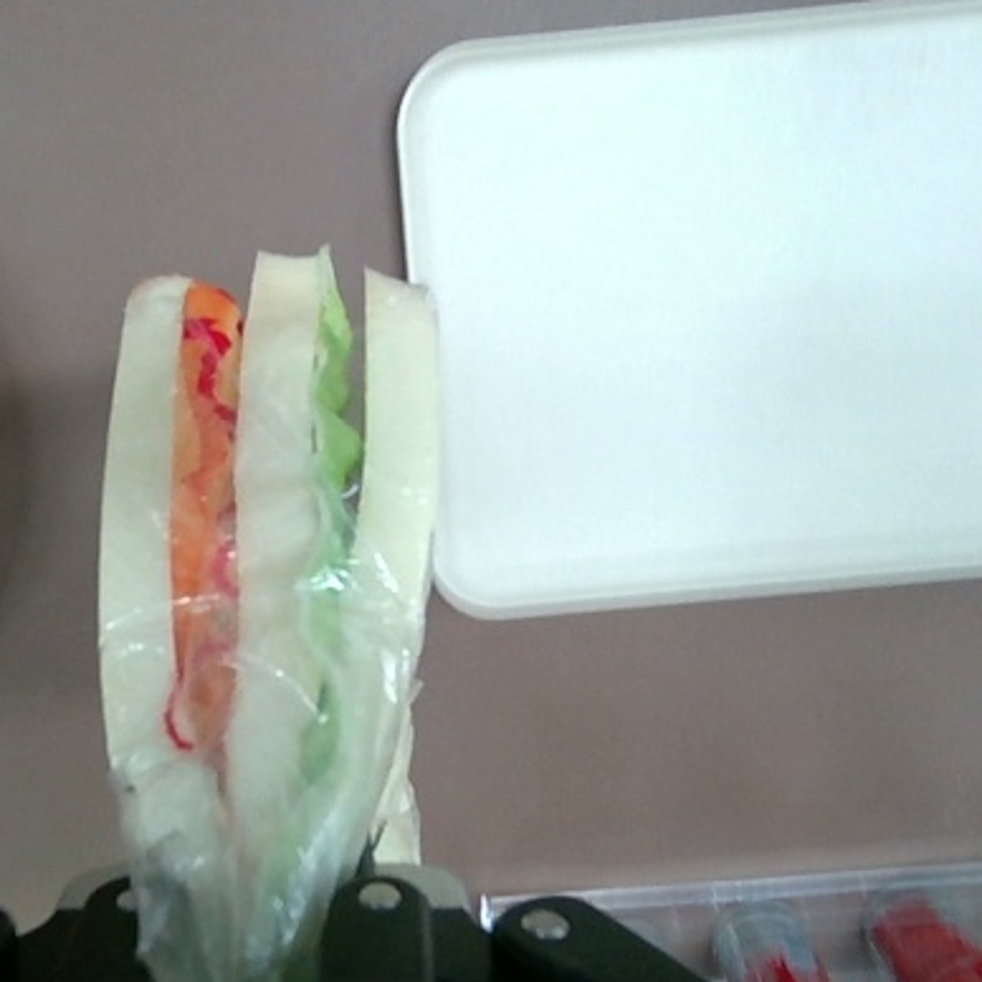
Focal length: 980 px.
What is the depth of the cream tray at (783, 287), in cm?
46.4
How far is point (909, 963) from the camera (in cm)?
52.2
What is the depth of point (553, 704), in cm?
52.7
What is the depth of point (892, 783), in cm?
54.1
